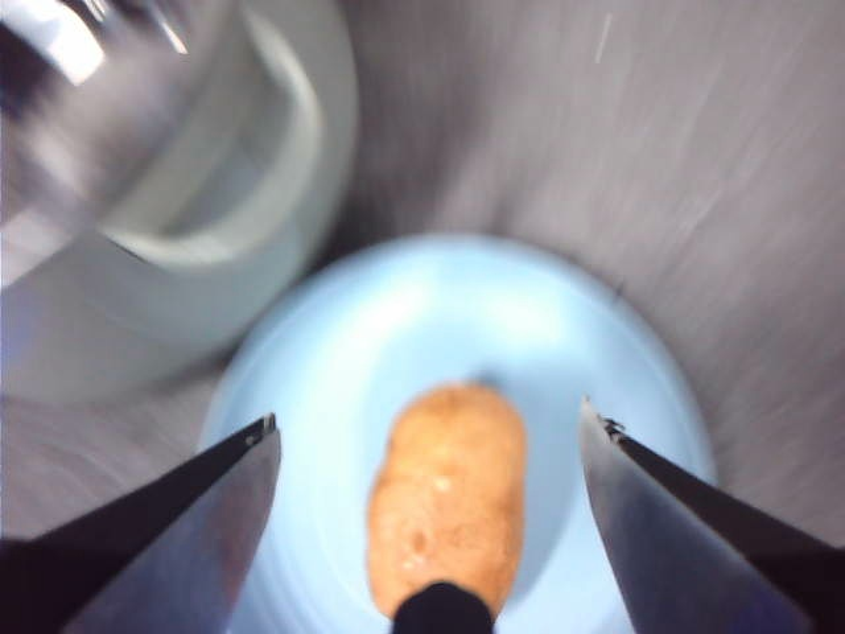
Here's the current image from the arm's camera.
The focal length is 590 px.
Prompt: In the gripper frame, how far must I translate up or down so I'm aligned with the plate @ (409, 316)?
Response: 2.5 cm down.

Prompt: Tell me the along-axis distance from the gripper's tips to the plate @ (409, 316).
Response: About 13.4 cm.

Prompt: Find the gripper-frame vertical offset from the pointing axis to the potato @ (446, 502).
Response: 5.8 cm down.

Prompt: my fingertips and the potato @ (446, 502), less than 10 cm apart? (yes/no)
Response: Yes.

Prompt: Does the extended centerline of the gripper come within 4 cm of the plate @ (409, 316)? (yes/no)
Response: Yes.

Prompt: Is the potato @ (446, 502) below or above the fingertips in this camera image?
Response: Below.

